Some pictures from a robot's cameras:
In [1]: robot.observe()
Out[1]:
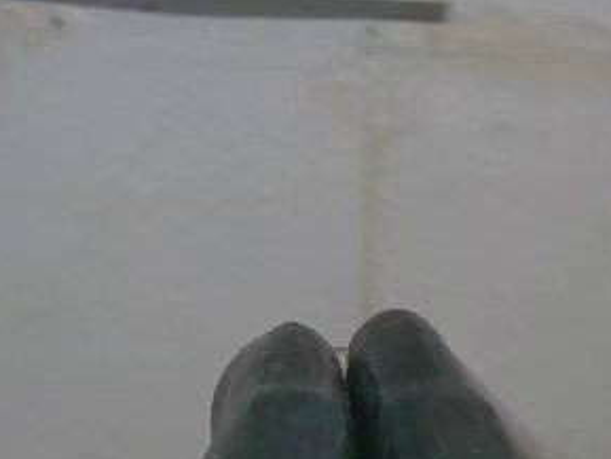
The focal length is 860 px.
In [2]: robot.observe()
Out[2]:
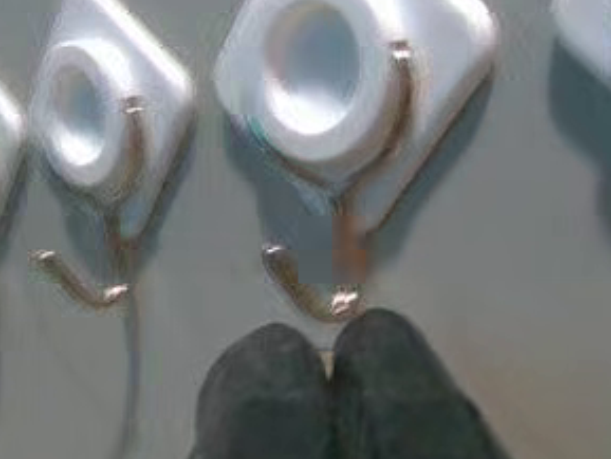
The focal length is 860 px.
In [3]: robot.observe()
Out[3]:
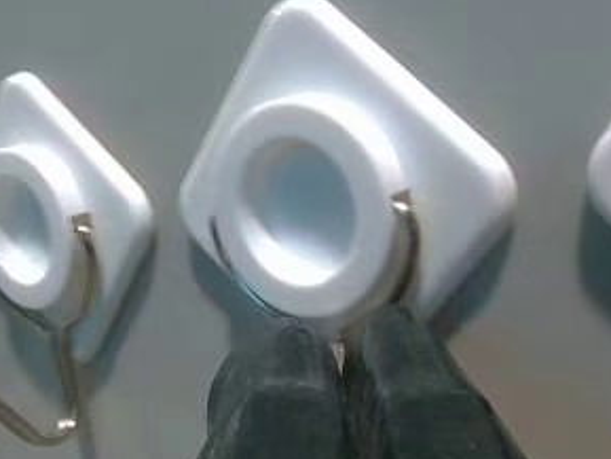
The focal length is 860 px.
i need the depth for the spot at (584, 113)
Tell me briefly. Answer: The depth is 9.5 cm.
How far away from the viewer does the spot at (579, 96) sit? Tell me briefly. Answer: Approximately 9.5 cm.
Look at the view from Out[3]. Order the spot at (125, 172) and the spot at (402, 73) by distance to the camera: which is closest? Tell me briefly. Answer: I'd say the spot at (402, 73).
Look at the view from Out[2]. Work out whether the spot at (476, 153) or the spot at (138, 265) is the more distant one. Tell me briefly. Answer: The more distant is the spot at (138, 265).
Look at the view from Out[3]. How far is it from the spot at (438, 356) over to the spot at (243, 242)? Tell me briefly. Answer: 3.4 cm
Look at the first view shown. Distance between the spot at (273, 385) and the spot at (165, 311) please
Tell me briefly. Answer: It comes to 42.6 cm.
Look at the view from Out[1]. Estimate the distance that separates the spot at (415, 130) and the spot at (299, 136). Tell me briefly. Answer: Somewhere around 5.9 cm.
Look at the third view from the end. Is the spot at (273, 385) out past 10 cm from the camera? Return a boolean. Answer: false
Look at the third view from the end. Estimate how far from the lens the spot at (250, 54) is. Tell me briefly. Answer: The spot at (250, 54) sits about 43.4 cm away.
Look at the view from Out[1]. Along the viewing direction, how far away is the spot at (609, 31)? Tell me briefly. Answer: Roughly 40.1 cm.
